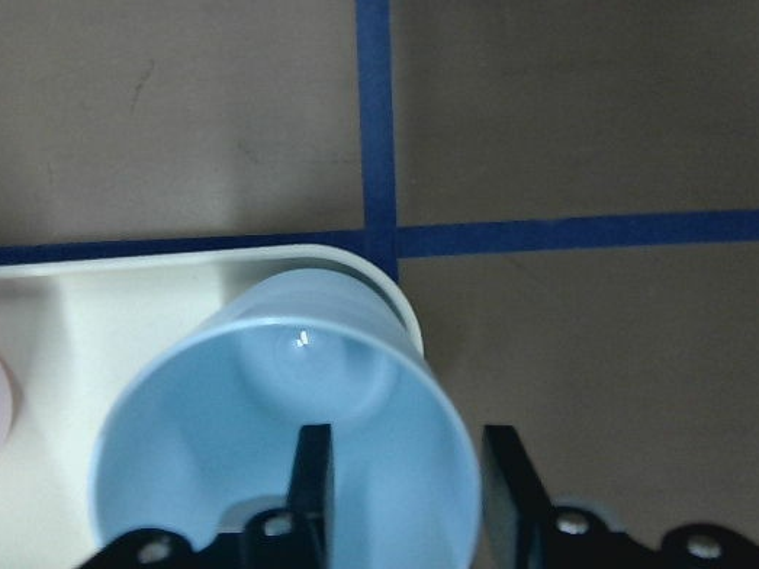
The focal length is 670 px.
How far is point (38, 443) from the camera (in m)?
0.218
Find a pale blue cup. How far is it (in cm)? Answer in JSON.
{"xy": [308, 347], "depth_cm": 21.2}
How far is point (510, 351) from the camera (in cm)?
21.5
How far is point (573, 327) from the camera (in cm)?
21.4
